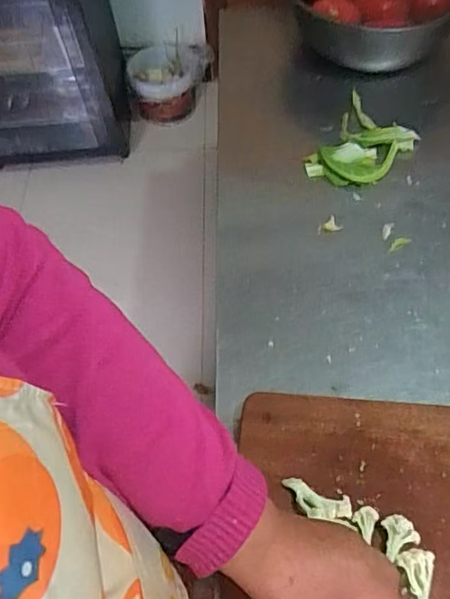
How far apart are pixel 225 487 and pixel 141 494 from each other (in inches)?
2.00

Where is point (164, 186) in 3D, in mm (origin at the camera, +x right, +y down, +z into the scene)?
(-205, -385, 1902)

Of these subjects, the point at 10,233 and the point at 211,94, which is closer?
the point at 10,233

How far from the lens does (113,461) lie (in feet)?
1.076

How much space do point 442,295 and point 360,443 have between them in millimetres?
214

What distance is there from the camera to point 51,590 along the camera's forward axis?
0.179 metres

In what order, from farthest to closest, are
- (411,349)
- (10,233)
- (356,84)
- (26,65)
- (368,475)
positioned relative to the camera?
1. (26,65)
2. (356,84)
3. (411,349)
4. (368,475)
5. (10,233)

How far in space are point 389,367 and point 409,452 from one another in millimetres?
105

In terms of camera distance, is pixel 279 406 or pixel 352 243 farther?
pixel 352 243

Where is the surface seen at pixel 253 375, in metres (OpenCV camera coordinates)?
(0.030, 0.080, 0.579)

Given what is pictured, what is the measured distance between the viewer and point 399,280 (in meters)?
0.635

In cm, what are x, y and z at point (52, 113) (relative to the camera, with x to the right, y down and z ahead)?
(-56.7, -61.2, 185.5)

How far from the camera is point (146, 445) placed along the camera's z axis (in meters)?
0.330

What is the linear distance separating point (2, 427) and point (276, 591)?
24.8cm

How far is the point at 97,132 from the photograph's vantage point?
1.950 metres

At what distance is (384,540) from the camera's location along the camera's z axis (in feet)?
1.492

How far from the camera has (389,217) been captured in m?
0.676

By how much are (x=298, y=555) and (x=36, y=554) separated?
22.9 cm

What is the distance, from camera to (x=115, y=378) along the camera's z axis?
31.7cm

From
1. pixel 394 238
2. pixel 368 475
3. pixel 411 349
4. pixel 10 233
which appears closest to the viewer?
pixel 10 233

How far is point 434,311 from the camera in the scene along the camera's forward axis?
0.606 metres

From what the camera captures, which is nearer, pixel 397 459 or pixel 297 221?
pixel 397 459

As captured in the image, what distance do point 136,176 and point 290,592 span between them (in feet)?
5.525
